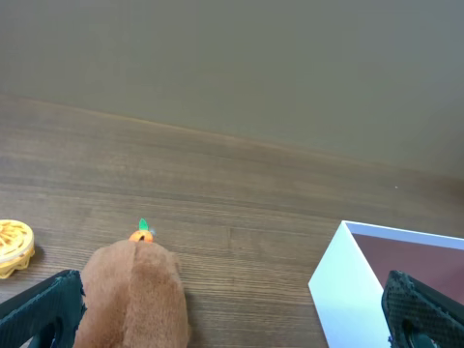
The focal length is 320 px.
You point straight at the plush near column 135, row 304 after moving 59 millimeters to the left and 79 millimeters down.
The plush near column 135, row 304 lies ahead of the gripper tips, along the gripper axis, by 63 millimeters.
